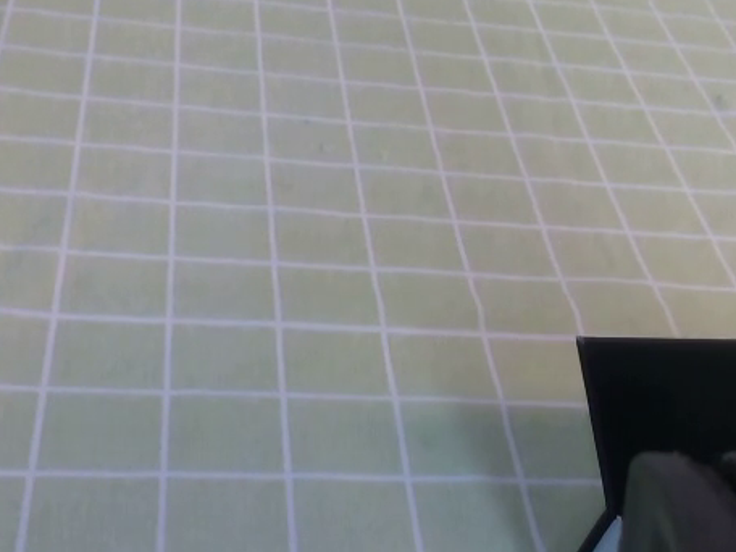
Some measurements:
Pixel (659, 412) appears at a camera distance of 353 millimetres.
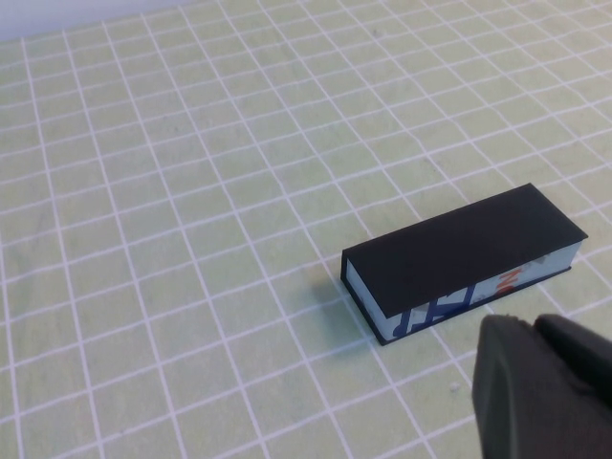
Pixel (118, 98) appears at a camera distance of 617 millimetres.
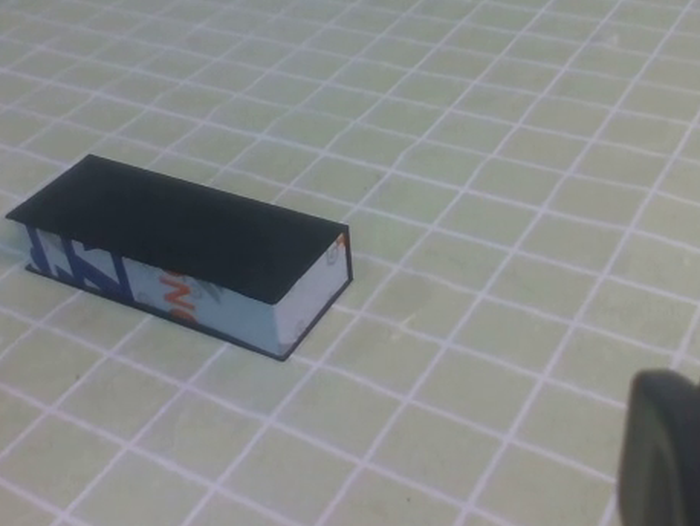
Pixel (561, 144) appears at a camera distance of 588 millimetres.
